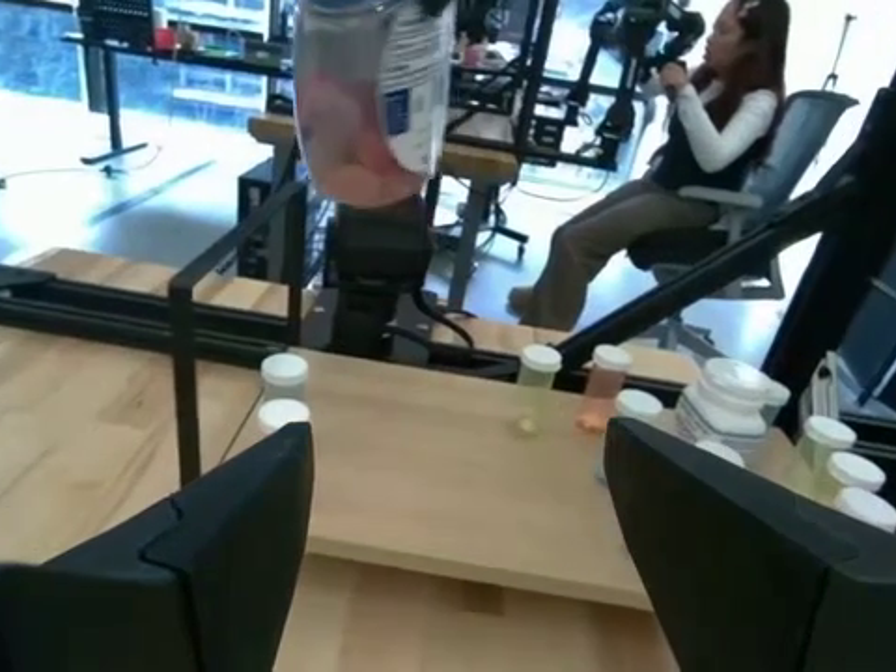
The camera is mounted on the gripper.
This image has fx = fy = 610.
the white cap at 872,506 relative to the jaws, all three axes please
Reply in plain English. 22.7 cm right, 12.7 cm down and 16.1 cm forward, relative to the hand.
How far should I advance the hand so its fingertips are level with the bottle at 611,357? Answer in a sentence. It's 29.0 cm.
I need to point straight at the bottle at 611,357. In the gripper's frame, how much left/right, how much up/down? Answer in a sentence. The sideways and vertical offset from the gripper's axis to the bottle at 611,357 is 13.1 cm right and 9.6 cm down.
